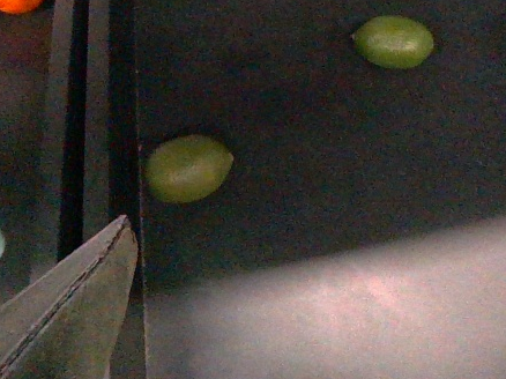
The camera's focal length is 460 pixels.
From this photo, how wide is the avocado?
I'd say 85 millimetres.
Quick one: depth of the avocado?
426 millimetres or so.
